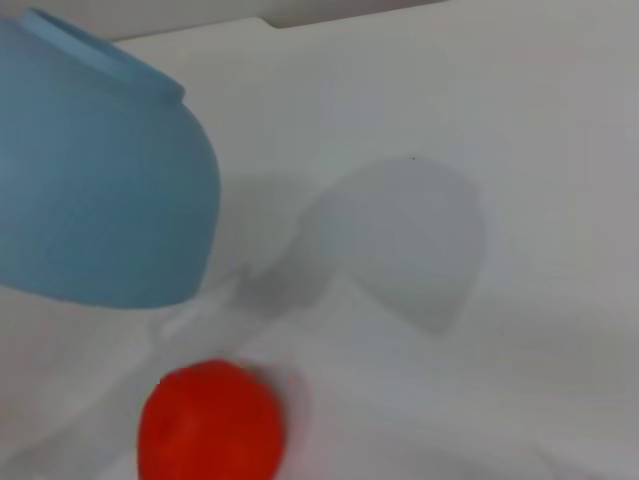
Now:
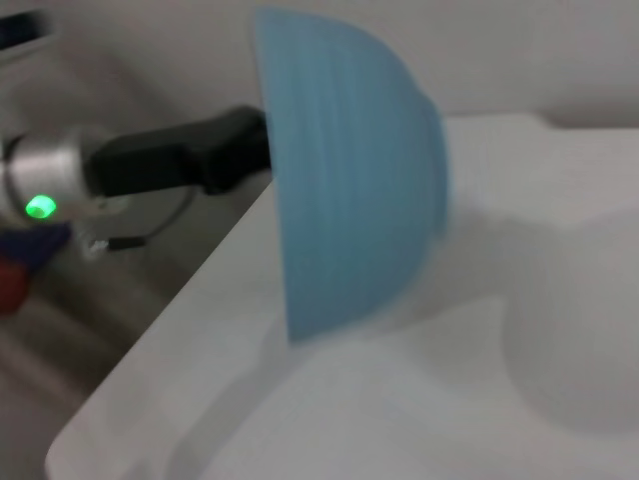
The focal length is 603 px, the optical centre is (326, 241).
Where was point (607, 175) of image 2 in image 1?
[298, 69]
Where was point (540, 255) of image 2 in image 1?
[256, 143]
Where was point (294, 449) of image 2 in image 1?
[68, 363]
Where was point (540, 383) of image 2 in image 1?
[264, 239]
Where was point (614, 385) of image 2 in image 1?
[314, 223]
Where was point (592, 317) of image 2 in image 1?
[296, 179]
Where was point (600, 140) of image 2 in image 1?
[291, 42]
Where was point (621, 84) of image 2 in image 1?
out of view
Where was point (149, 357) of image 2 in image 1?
out of view
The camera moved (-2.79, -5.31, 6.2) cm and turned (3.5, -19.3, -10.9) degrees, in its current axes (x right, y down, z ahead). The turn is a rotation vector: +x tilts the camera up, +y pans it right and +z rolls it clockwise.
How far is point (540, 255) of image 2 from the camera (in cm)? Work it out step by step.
Same point in image 1: (256, 143)
Lens distortion: small
Corrected for the turn = (256, 143) rotated by (-3.5, 19.3, 10.9) degrees = (477, 187)
Disparity in y = 187 - 255 = -68 px
Pixels from centre = 187 - 241 = -54 px
Depth = (focal length * move down - pixels from centre * move ahead) / disparity = (603 * (-5.31) - (-54) * 6.2) / (-68) = (-3201.93 - (-334.8)) / (-68) = -2867.13 / (-68) = 42.2 cm
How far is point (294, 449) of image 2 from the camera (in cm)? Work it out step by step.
Same point in image 1: (68, 363)
Lens distortion: small
Corrected for the turn = (68, 363) rotated by (-3.5, 19.3, 10.9) degrees = (263, 361)
Disparity in y = 361 - 449 = -88 px
Pixels from centre = 361 - 241 = 120 px
Depth = (focal length * move down - pixels from centre * move ahead) / disparity = (603 * (-5.31) - 120 * 6.2) / (-88) = (-3201.93 - 744) / (-88) = -3945.93 / (-88) = 44.8 cm
